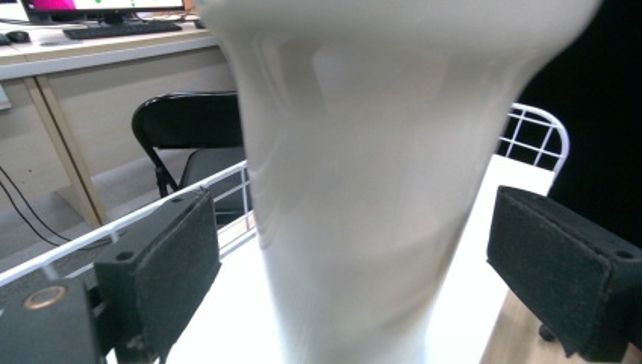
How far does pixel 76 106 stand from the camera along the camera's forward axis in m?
1.22

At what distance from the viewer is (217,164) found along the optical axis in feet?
3.54

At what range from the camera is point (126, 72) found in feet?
4.35

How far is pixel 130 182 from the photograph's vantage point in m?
1.75

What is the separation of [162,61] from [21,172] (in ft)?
2.22

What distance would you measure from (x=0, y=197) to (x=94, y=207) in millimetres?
287

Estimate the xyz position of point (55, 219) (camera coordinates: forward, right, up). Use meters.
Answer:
(1.472, -1.202, -0.166)

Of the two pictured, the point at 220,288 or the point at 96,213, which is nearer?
the point at 220,288

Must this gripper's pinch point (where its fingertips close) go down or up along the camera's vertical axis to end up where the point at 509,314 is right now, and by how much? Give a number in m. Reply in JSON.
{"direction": "down", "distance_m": 0.158}

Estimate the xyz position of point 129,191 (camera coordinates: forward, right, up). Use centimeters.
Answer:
(168.8, -99.0, -4.9)

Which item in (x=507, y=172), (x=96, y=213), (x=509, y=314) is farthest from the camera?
(x=96, y=213)

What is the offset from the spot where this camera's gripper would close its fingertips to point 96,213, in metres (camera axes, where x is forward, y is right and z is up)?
(1.286, -0.975, -0.124)

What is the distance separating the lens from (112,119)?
133.9cm

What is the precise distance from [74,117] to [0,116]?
20.3cm

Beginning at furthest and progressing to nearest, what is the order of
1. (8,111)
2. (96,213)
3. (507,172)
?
(96,213) → (8,111) → (507,172)

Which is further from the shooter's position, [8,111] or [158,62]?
[158,62]

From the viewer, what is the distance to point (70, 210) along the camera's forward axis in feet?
5.01

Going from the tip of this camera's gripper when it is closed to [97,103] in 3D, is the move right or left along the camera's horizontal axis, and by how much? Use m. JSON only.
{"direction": "left", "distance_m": 0.884}

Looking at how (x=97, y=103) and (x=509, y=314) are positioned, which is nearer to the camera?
(x=509, y=314)

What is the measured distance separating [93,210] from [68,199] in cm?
25.2

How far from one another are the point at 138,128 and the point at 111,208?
41.19 inches

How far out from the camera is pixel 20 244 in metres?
1.34

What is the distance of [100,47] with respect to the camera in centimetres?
121.3

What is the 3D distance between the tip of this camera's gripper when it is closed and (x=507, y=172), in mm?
255

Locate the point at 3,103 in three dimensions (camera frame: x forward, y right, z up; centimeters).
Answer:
(103.3, -100.3, 24.7)

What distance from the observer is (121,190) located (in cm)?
170.0

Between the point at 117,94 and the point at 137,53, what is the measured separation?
0.18m
